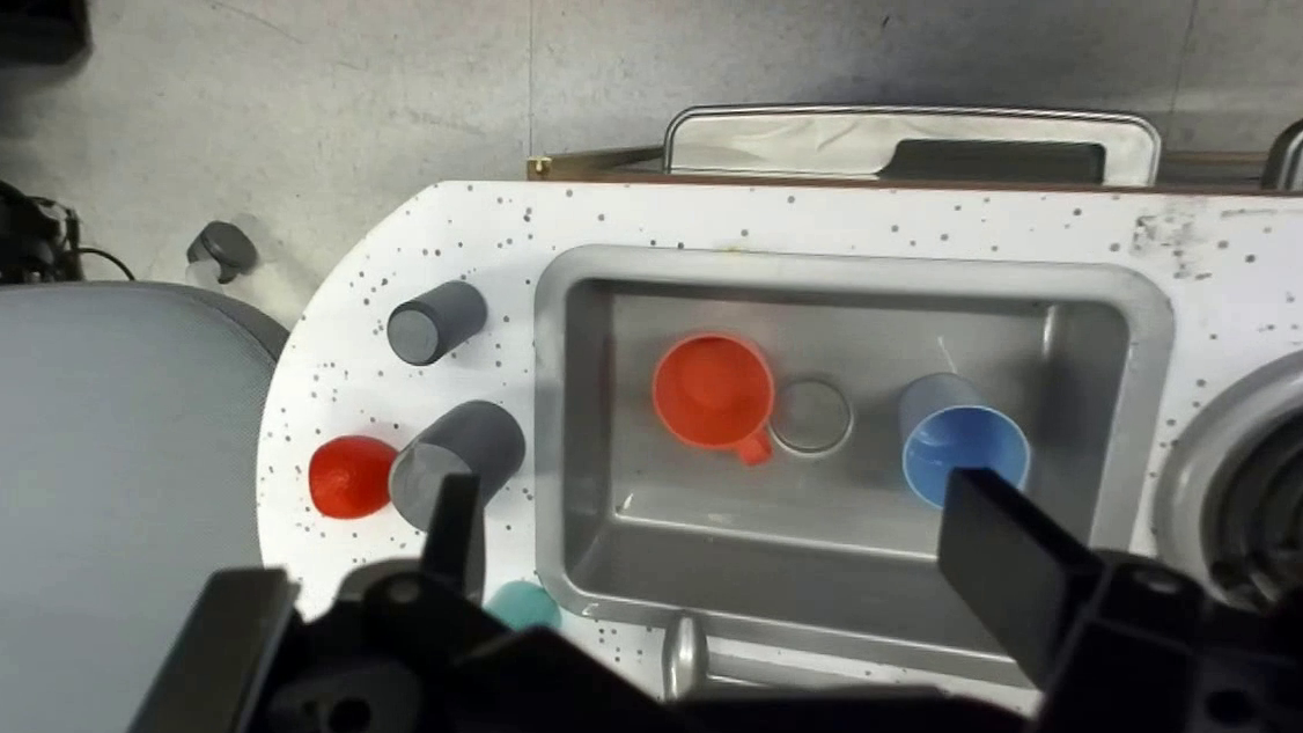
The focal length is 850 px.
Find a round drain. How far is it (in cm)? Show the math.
Position in the image: (808, 424)
Edges: (811, 379), (811, 454)
Size in the image = 454 - 379 = 75 px
True size ≈ 4.0 cm
Distance from the camera = focal length · true size / size in the image = 850 · 4.0 / 75 = 45.3 cm
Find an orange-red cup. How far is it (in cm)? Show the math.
Position in the image: (715, 380)
Edges: (710, 448), (717, 334)
Size in the image = √((717 - 710)² + (448 - 334)²) = 114 px
True size ≈ 6.2 cm
Distance from the camera = focal length · true size / size in the image = 850 · 6.2 / 114 = 46.2 cm
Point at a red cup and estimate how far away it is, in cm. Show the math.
Position in the image: (355, 459)
Edges: (343, 518), (356, 435)
Size in the image = √((356 - 343)² + (518 - 435)²) = 84 px
True size ≈ 4.2 cm
Distance from the camera = focal length · true size / size in the image = 850 · 4.2 / 84 = 42.5 cm
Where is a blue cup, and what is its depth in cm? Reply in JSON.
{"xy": [962, 435], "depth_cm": 36.9}
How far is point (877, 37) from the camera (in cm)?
86.0
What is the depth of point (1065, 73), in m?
0.82
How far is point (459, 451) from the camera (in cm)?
36.4
